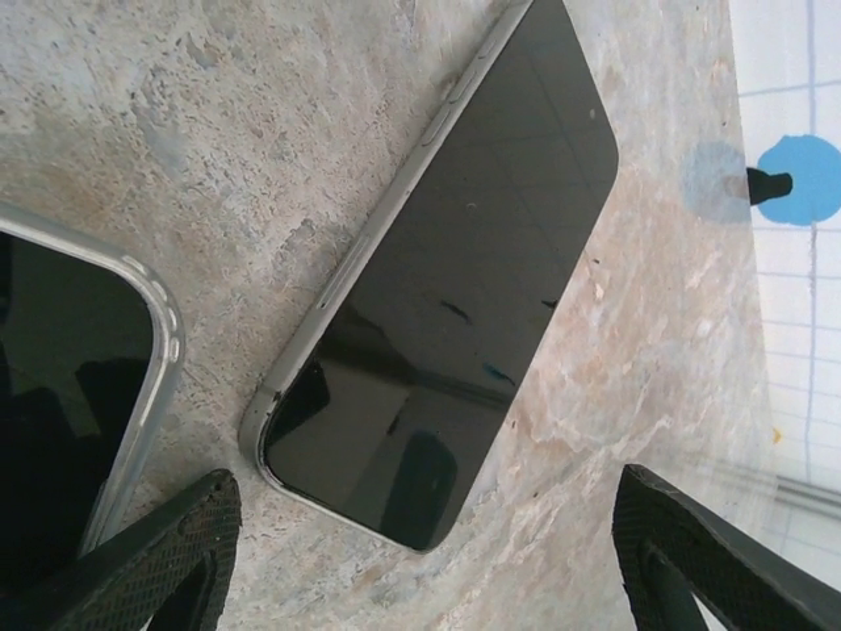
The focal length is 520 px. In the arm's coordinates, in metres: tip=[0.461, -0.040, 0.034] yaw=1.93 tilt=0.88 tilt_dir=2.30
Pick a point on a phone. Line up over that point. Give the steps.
Phone: at (375, 417)
Going straight down, the gripper lands at: (350, 460)
Error right in the image ≈ 0.007 m
Error up in the image ≈ 0.008 m
Image right, in the arm's axes = (cos(yaw), sin(yaw)) = (cos(1.93), sin(1.93)) = (-0.352, 0.936)
Image up, in the arm's axes = (-sin(yaw), cos(yaw)) = (-0.936, -0.352)
Move = error right * image right + error up * image up = 0.007 * (-0.352, 0.936) + 0.008 * (-0.936, -0.352) = (-0.010, 0.004) m
Target = tip + move = (0.461, -0.040) + (-0.010, 0.004) = (0.451, -0.036) m
Length of the move = sqrt((-0.010)^2 + 0.004^2) = 0.011 m
Lined up to begin with (within 0.02 m)? 0.011 < 0.02, so yes
